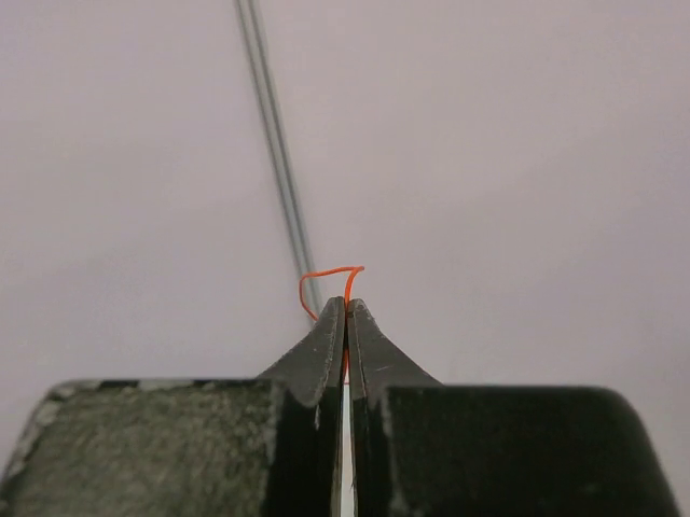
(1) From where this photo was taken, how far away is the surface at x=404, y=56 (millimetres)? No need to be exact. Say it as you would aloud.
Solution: Five hundred seventy-four millimetres
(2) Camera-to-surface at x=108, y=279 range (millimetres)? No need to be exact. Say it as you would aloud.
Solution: Six hundred fifty-six millimetres
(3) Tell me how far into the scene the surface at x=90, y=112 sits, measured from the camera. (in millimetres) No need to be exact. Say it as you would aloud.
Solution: Five hundred eighty-six millimetres
